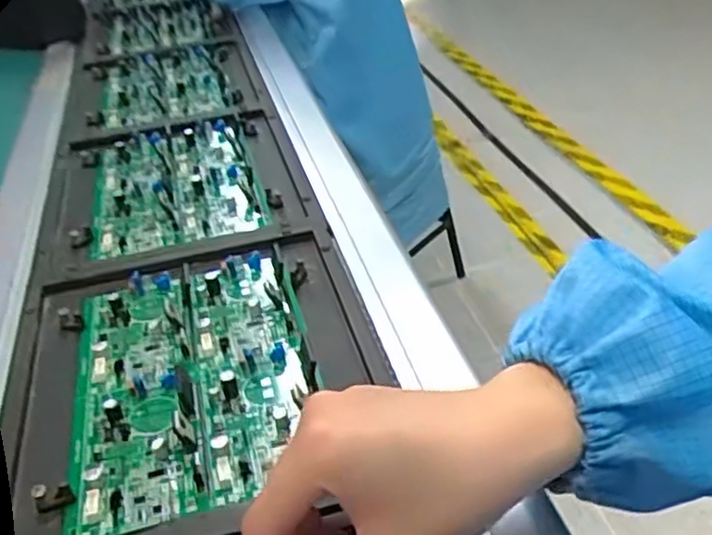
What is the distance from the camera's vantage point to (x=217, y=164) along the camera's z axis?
68.9 cm

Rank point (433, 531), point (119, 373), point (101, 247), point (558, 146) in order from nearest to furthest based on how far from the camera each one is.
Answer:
1. point (433, 531)
2. point (119, 373)
3. point (101, 247)
4. point (558, 146)

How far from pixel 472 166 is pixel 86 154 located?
165.0 centimetres

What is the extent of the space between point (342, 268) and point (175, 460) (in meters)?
0.20

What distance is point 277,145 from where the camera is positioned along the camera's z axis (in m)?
0.70

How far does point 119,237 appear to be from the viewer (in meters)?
0.60

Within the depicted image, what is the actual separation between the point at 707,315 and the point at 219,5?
38.05 inches

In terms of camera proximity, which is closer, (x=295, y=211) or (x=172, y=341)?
(x=172, y=341)

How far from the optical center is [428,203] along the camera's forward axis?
1.56 m

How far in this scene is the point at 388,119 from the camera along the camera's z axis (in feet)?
4.13

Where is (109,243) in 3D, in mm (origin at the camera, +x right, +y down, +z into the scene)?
(-205, -20, 591)

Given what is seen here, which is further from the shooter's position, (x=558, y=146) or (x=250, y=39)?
(x=558, y=146)

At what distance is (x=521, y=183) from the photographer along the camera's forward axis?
2218mm

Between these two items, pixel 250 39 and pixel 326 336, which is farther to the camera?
pixel 250 39

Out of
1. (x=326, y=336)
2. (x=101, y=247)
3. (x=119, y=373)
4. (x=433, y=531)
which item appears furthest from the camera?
(x=101, y=247)

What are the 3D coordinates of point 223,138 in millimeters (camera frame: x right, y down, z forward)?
(-137, -133, 735)

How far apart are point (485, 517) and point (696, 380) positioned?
10.4 cm

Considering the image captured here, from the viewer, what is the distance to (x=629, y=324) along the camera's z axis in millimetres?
306

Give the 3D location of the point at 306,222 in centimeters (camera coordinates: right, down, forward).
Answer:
(-4.1, -3.7, 58.8)

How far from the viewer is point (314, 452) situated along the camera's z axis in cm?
27.5

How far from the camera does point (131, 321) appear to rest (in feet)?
1.66

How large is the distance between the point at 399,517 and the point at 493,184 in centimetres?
191.0

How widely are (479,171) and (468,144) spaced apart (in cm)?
14.9
